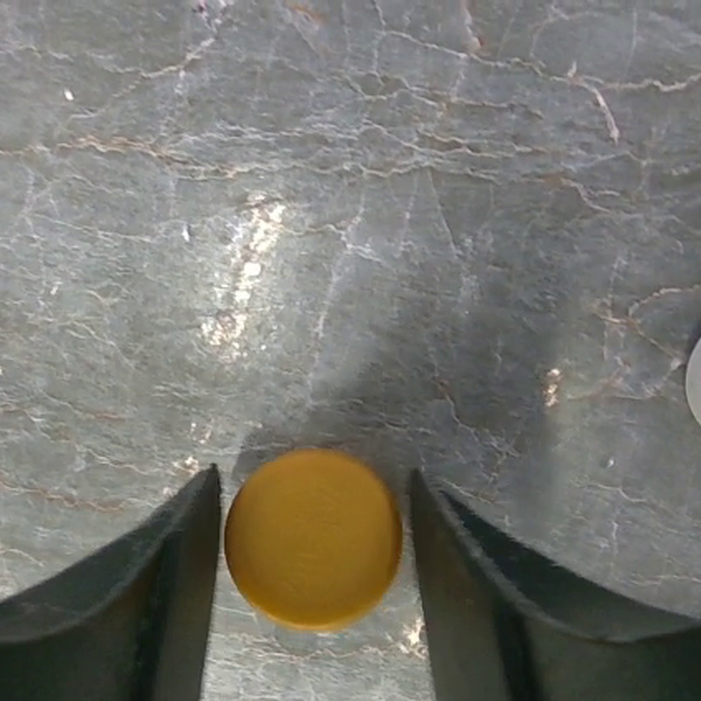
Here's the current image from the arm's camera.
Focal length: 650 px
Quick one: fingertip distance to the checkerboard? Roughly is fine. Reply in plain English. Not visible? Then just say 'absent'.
absent
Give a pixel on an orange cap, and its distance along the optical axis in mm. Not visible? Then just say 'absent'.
(314, 538), 139 millimetres
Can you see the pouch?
no
